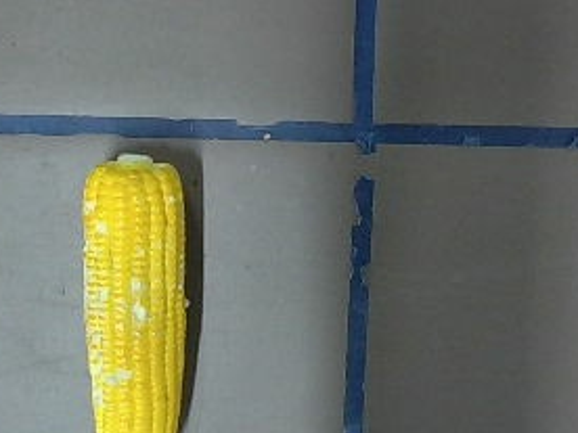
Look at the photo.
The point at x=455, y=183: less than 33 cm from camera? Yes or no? no
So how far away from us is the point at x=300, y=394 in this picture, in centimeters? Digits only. 50.3
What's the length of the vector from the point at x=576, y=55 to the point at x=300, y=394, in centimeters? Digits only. 21.6
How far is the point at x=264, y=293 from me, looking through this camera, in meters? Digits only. 0.492
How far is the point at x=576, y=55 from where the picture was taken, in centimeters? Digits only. 46.8
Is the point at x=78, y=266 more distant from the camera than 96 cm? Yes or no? no
